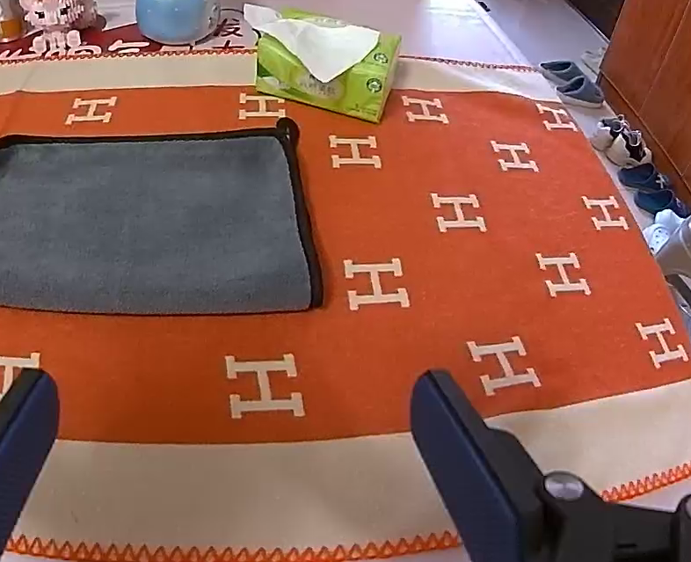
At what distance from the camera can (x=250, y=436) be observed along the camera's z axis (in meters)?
0.32

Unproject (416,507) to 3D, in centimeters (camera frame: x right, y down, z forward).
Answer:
(4.9, 14.0, 31.4)

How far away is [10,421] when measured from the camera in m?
0.09

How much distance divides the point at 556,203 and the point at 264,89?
1.043 ft

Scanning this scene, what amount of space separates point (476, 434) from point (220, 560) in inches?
9.19

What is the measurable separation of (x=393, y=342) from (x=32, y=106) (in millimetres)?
428

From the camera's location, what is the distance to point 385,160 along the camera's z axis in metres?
0.49

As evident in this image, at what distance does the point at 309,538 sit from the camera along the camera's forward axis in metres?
0.29

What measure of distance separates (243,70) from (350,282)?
0.29 meters

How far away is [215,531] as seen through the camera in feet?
0.93

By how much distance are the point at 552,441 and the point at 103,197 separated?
394mm

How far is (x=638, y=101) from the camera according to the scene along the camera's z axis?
6.297 feet

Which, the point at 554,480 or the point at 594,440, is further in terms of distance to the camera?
the point at 594,440

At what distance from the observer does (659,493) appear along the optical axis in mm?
338

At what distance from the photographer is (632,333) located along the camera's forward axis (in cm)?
42.2

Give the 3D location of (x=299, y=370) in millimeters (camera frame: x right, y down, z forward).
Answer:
(-30, 60, 355)

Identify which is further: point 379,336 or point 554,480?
point 379,336

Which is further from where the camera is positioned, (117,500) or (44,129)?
(44,129)

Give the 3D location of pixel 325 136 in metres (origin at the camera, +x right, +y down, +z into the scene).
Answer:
(-0.017, -0.137, 0.502)

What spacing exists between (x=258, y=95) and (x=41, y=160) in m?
0.23

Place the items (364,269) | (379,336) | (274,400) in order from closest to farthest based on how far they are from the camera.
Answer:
(274,400), (379,336), (364,269)

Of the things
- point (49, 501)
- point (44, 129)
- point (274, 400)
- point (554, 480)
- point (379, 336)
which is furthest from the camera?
point (44, 129)

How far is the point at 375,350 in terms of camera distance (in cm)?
37.5
